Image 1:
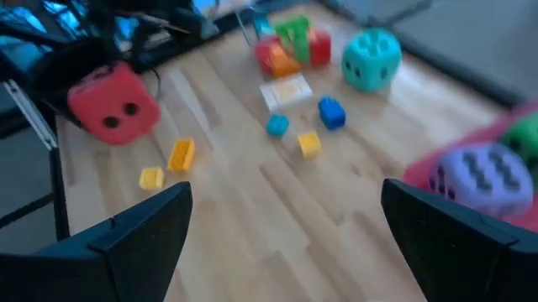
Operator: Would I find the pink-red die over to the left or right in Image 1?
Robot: left
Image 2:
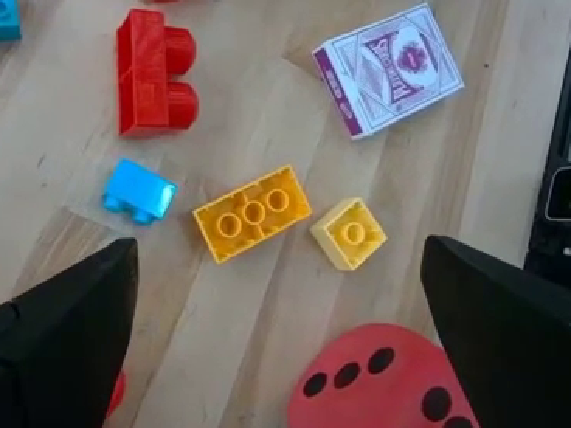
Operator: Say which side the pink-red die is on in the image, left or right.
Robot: right
